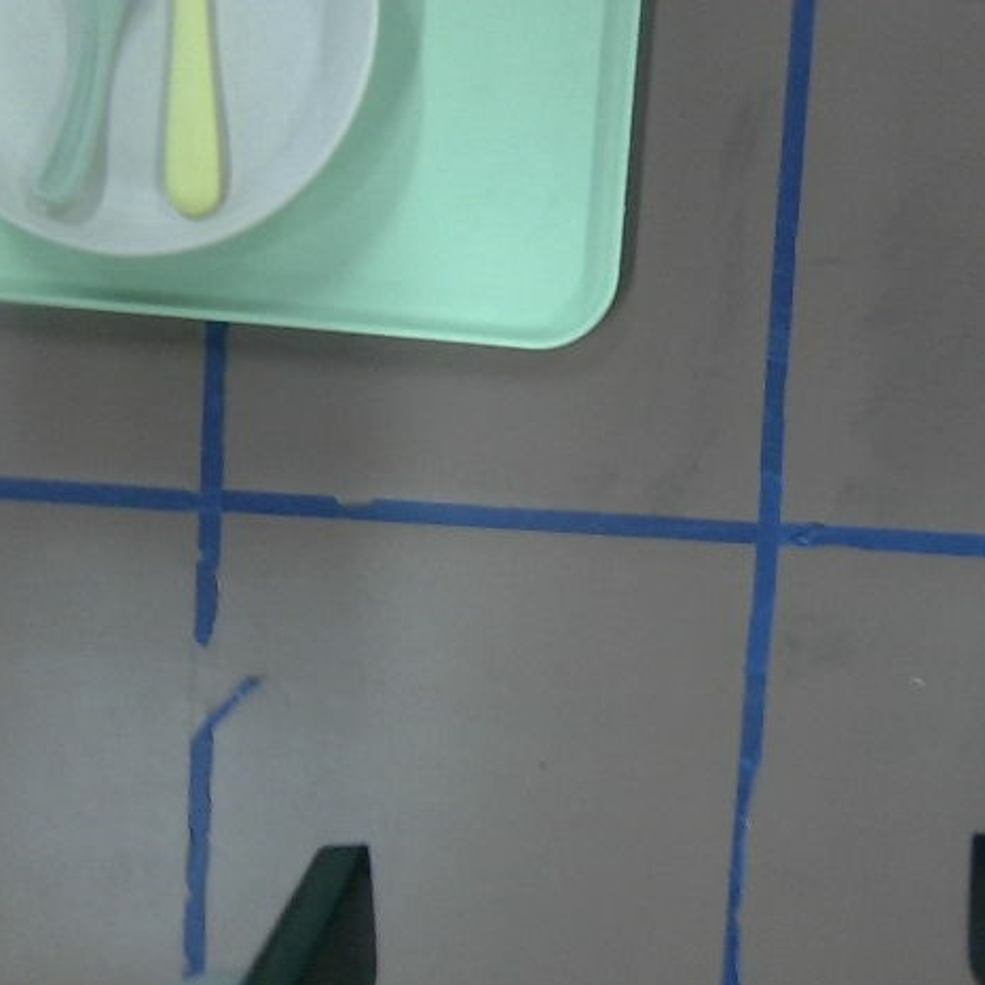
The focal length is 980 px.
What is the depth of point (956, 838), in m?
0.448
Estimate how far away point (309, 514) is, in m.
0.430
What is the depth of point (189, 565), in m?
0.430
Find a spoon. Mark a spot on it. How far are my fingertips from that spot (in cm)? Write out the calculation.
Where the fingertips would meet: pixel (665, 864), depth ≈ 16.0 cm
Spoon: pixel (195, 159), depth ≈ 41.1 cm
Forward = object depth - fingertip depth = 41.1 - 16.0 = 25.1 cm
Right of the fingertips ≈ -17.8 cm
Down from the fingertips ≈ -20.5 cm
Distance = sqrt(forward^2 + right^2 + down^2) = sqrt(25.1^2 + (-17.8)^2 + (-20.5)^2) = 37.0 cm
